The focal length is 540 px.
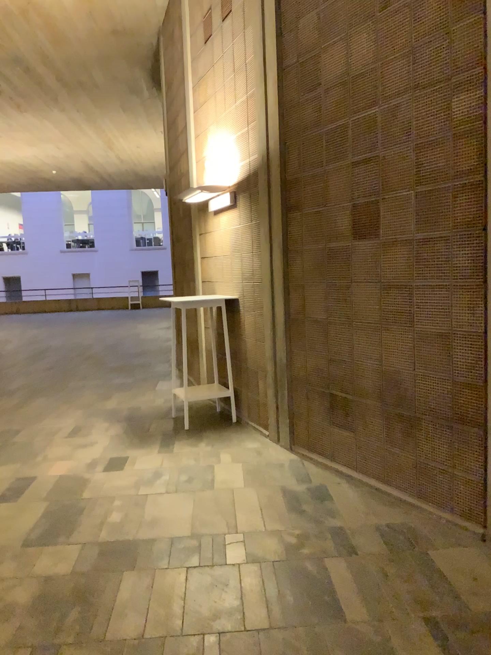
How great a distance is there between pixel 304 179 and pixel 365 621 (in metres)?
2.74

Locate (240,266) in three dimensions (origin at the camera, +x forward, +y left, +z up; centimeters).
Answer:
(482, 4, 48)

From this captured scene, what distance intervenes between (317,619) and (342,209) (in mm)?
2343

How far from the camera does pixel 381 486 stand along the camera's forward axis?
3.39 meters

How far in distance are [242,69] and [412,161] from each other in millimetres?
2248

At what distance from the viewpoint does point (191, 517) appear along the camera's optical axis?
314 centimetres

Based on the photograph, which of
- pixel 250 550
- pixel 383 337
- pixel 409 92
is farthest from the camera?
pixel 383 337

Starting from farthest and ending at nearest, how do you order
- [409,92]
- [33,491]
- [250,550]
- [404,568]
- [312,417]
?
[312,417] > [33,491] > [409,92] > [250,550] > [404,568]

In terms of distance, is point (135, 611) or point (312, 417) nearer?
point (135, 611)

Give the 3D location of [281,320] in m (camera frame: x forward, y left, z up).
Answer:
(4.18, -0.28, 0.00)

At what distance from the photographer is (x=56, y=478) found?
3.80m

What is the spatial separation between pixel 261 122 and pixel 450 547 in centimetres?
320

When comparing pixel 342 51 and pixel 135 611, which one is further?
pixel 342 51

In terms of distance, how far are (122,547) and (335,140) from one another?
8.92ft

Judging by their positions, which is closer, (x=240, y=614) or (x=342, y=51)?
(x=240, y=614)

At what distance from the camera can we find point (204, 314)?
489 centimetres

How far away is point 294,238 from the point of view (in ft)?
13.1

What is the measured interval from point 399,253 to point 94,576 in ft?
7.60

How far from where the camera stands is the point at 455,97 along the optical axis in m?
2.71

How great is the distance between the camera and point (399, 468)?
128 inches

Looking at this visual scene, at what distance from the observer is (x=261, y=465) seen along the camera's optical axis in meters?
3.94

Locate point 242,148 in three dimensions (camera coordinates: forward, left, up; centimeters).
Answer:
(464, 1, 146)

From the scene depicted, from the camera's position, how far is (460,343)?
2816mm
